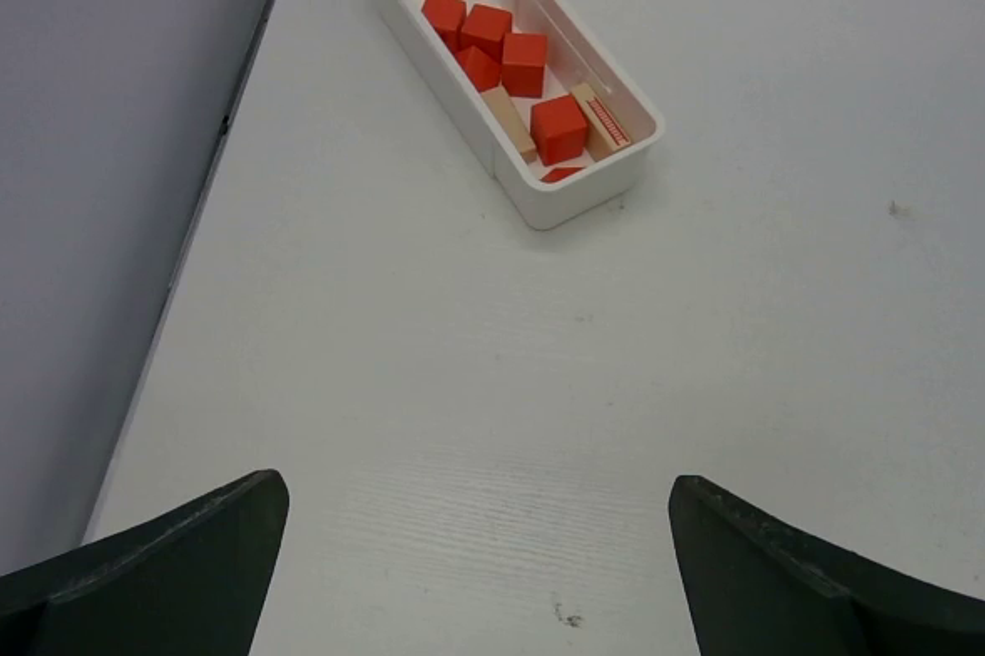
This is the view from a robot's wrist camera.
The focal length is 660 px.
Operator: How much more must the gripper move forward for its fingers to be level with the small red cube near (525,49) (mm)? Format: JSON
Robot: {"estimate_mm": 398}
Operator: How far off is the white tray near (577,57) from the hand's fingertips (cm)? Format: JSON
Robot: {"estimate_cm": 38.0}
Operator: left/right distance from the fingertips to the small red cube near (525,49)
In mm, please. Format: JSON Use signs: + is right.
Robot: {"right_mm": 20}
